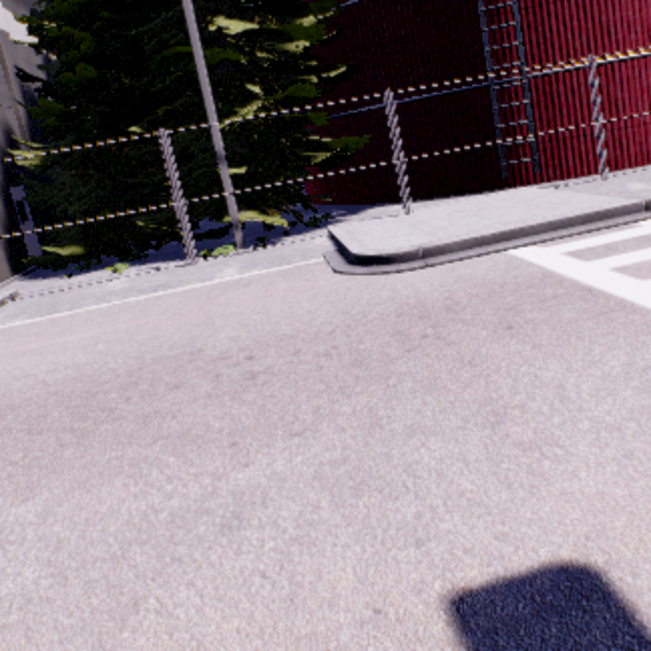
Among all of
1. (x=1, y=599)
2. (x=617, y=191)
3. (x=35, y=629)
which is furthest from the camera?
(x=617, y=191)

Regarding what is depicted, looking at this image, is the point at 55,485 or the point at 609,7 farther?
the point at 609,7

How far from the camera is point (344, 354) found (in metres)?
7.30

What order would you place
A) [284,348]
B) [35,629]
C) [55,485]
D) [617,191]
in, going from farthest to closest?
1. [617,191]
2. [284,348]
3. [55,485]
4. [35,629]

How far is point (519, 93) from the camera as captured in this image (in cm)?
1654

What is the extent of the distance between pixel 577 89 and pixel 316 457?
1490cm

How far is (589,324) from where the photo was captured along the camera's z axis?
6599 millimetres

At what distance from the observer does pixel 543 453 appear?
4.48 meters

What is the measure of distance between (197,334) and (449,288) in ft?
12.0

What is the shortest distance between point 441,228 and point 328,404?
7.36 metres

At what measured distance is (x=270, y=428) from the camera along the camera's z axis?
5834 mm

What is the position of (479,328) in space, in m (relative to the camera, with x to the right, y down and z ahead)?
(1.75, 0.02, 7.20)

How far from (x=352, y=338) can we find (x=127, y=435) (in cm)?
274

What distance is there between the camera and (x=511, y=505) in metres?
4.01

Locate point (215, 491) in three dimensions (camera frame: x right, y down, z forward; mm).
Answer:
(-786, 1196, 4997)

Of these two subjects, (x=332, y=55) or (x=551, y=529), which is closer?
(x=551, y=529)

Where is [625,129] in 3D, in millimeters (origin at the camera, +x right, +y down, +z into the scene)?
(8168, -5312, 16384)

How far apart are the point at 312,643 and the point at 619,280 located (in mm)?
6220

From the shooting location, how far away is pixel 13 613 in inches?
163

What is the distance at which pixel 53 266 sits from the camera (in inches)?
724

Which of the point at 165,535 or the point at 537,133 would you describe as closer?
the point at 165,535

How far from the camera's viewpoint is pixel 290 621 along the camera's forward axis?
3.53m

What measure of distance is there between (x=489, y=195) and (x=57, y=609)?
45.6ft
